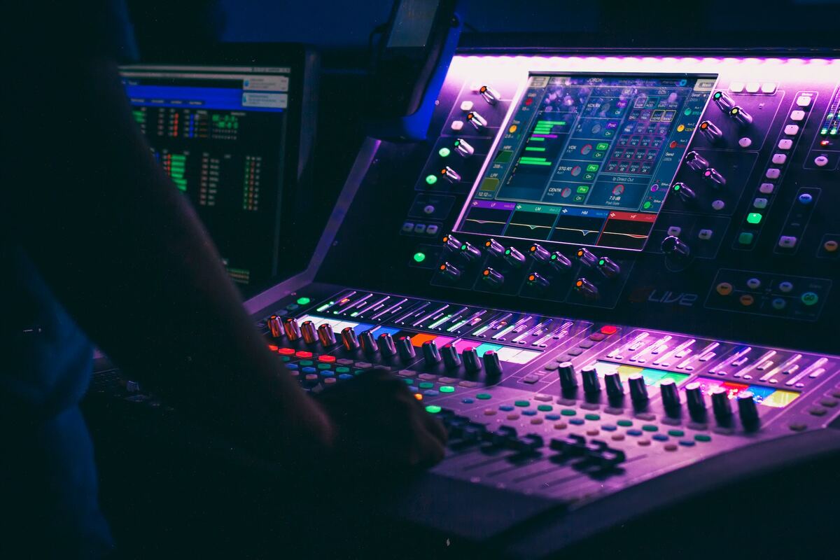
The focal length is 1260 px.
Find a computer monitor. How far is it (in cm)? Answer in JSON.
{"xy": [236, 147], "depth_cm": 149.0}
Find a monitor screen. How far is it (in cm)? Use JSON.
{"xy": [586, 157], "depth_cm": 126.2}
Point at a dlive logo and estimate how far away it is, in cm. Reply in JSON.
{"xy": [663, 297], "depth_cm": 114.8}
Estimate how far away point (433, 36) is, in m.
1.319
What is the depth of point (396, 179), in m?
1.367
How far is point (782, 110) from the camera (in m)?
1.187
